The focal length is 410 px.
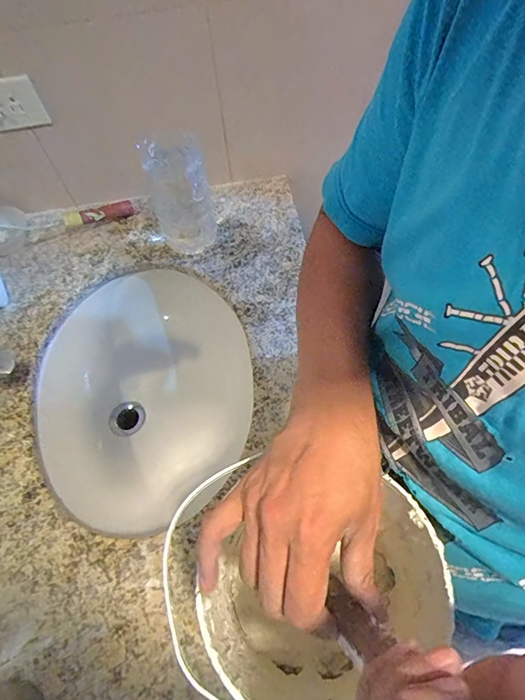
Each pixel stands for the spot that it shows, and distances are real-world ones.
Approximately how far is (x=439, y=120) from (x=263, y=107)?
1.797 ft

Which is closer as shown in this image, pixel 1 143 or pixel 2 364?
pixel 2 364

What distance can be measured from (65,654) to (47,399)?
1.191ft

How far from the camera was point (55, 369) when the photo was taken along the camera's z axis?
26.53 inches

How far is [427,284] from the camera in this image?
254 mm

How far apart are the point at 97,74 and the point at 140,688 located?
79.1cm

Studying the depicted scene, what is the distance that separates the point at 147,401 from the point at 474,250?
598mm

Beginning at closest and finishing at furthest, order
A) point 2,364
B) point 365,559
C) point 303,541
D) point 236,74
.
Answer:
point 303,541 → point 365,559 → point 2,364 → point 236,74

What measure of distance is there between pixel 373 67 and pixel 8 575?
0.901m

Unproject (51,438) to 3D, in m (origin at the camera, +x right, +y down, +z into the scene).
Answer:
(-0.338, 0.141, 0.655)

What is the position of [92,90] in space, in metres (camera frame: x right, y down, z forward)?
(-0.263, -0.404, 0.634)

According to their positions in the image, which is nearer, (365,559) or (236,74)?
(365,559)

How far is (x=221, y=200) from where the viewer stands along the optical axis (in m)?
0.756

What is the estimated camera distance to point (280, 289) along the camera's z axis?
65.8 cm

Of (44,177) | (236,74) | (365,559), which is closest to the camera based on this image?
(365,559)

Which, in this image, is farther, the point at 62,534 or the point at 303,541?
the point at 62,534

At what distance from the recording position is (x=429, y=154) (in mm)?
248

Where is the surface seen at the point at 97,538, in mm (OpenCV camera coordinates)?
(-198, 226, 490)

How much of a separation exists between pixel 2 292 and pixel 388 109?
24.92 inches

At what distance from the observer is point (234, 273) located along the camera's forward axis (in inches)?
26.68

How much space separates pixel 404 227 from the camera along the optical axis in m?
0.282

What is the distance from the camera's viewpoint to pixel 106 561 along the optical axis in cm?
47.7

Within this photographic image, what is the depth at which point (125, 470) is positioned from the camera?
65.1cm
